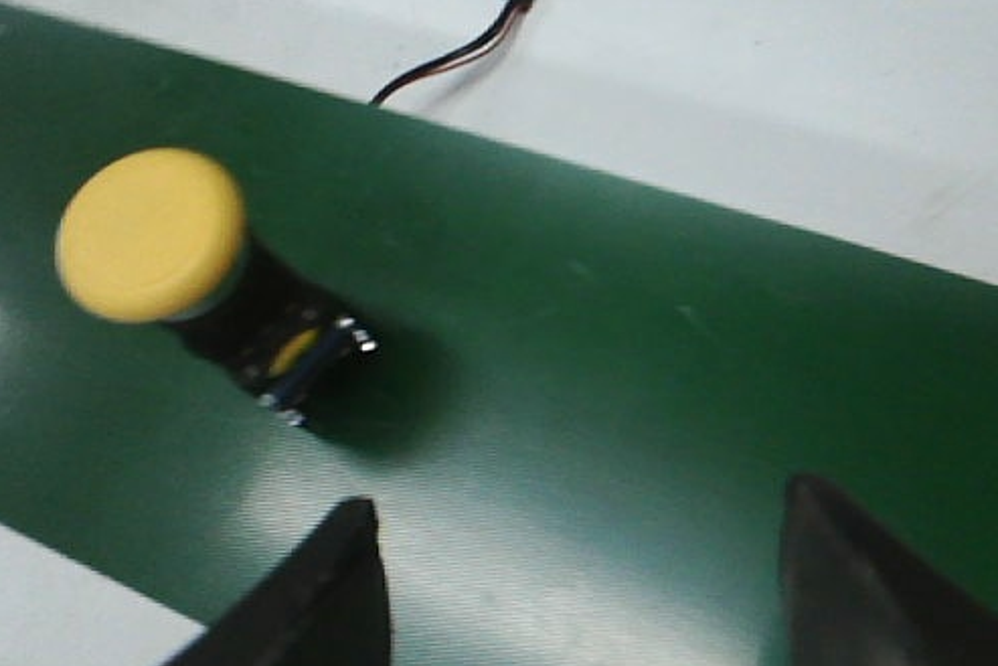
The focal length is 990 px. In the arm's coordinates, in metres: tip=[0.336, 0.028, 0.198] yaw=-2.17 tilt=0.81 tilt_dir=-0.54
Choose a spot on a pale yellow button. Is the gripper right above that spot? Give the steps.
Pale yellow button: at (152, 229)
Spot straight below the gripper: (629, 664)
Error right in the image ≈ -0.083 m
Error up in the image ≈ 0.070 m
Image right, in the arm's axes = (cos(yaw), sin(yaw)) = (cos(-2.17), sin(-2.17)) = (-0.564, -0.826)
Image up, in the arm's axes = (-sin(yaw), cos(yaw)) = (0.826, -0.564)
Move = error right × image right + error up × image up = -0.083 × (-0.564, -0.826) + 0.070 × (0.826, -0.564) = (0.105, 0.029) m
New position = tip + move = (0.336, 0.028) + (0.105, 0.029) = (0.441, 0.057) m
Length of the move = √(0.105² + 0.029²) = 0.109 m
Lined up (within 0.02 m)? 0.109 ≥ 0.02, so no
